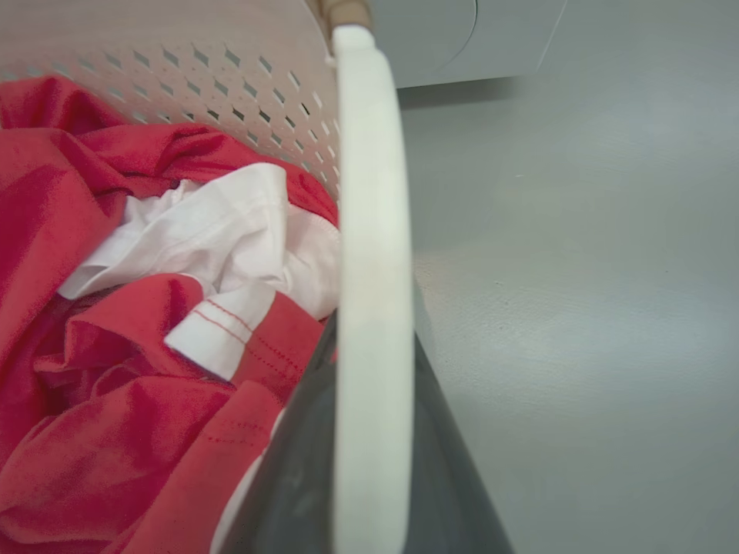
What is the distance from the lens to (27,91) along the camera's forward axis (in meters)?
0.165

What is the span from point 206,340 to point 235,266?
1.84 inches

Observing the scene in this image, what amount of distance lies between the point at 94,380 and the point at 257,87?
0.481ft

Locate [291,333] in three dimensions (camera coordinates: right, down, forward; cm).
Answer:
(-3.3, 2.4, 16.3)

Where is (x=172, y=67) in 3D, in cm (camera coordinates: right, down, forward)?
(-8.6, -9.2, 17.3)

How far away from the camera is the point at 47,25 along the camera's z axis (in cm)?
15.3

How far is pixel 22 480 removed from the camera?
12.1 centimetres

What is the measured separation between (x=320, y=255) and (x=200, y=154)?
0.253ft

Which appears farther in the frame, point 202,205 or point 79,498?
point 202,205

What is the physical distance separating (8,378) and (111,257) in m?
0.057

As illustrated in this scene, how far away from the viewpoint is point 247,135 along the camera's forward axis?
0.649ft

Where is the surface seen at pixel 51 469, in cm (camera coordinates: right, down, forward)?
(-11.0, 6.6, 12.6)

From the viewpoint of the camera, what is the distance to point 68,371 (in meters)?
0.153

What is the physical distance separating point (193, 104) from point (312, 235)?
8.2 centimetres

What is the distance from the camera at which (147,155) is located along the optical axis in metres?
0.181

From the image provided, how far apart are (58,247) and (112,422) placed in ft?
0.230

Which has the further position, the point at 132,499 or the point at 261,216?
the point at 261,216

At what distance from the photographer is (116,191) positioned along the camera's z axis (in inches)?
6.81

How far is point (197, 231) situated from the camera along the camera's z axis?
0.559 ft

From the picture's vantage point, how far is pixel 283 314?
0.538ft
